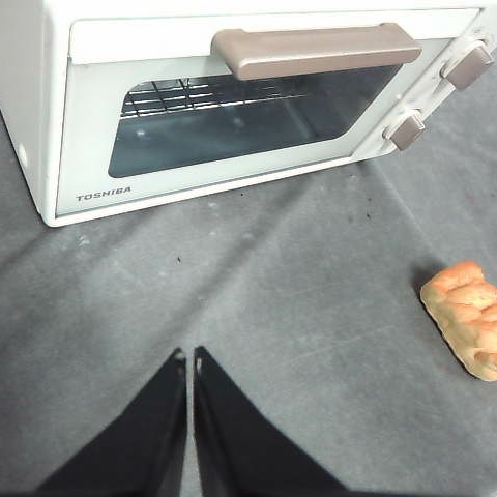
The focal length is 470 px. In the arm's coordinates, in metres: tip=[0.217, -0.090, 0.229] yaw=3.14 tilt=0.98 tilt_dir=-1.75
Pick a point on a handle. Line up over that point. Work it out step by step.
Handle: pixel (271, 54)
Where the gripper would land: (110, 473)
Error right in the image ~ 0.045 m
Error up in the image ~ 0.165 m
Image right, in the arm's axes = (cos(yaw), sin(yaw)) = (cos(3.14), sin(3.14)) = (-1.000, 0.002)
Image up, in the arm's axes = (-sin(yaw), cos(yaw)) = (-0.002, -1.000)
Move = error right * image right + error up * image up = 0.045 * (-1.000, 0.002) + 0.165 * (-0.002, -1.000) = (-0.045, -0.165) m
New position = tip + move = (0.217, -0.090) + (-0.045, -0.165) = (0.172, -0.255) m
Distance to move = sqrt((-0.045)**2 + (-0.165)**2) = 0.171 m
Already lined up (within 0.02 m)? 0.171 >= 0.02, so no
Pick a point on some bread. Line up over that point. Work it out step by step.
Bread: pixel (474, 323)
Where the gripper would land: (110, 473)
Error right in the image ~ 0.293 m
Error up in the image ~ 0.120 m
Image right, in the arm's axes = (cos(yaw), sin(yaw)) = (cos(3.14), sin(3.14)) = (-1.000, 0.002)
Image up, in the arm's axes = (-sin(yaw), cos(yaw)) = (-0.002, -1.000)
Move = error right * image right + error up * image up = 0.293 * (-1.000, 0.002) + 0.120 * (-0.002, -1.000) = (-0.293, -0.119) m
New position = tip + move = (0.217, -0.090) + (-0.293, -0.119) = (-0.076, -0.209) m
Distance to move = sqrt((-0.293)**2 + (-0.119)**2) = 0.316 m
Already lined up (within 0.02 m)? 0.316 >= 0.02, so no
